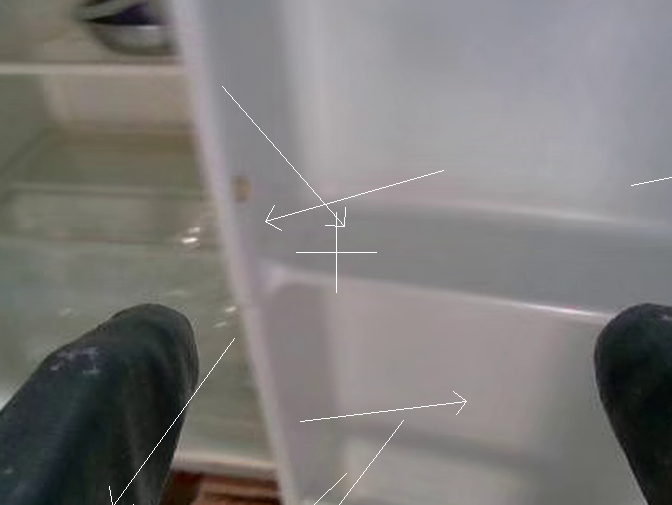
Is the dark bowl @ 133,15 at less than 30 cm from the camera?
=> Nope.
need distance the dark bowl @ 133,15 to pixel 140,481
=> About 53.2 cm apart.
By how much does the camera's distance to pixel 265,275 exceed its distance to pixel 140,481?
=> Roughly 27.6 cm.
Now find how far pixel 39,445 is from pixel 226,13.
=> roughly 25.3 cm
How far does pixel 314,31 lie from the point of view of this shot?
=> Somewhere near 31.8 cm.
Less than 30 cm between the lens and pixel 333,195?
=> Nope.
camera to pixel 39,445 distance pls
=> Roughly 6.1 cm from the viewpoint.
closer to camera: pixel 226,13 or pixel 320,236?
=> Pixel 226,13 is closer to the camera.
